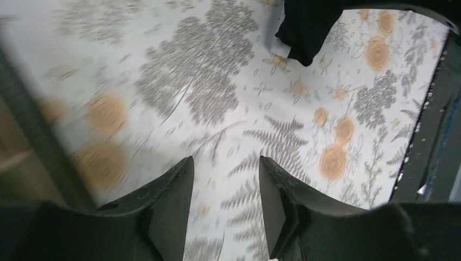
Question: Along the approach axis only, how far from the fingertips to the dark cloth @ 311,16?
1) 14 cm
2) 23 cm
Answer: 1

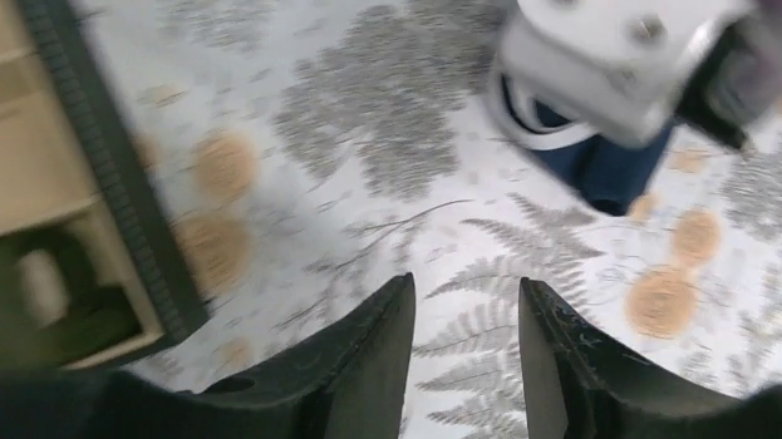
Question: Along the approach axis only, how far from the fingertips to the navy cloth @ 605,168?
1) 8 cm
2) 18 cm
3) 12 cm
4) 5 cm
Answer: 3

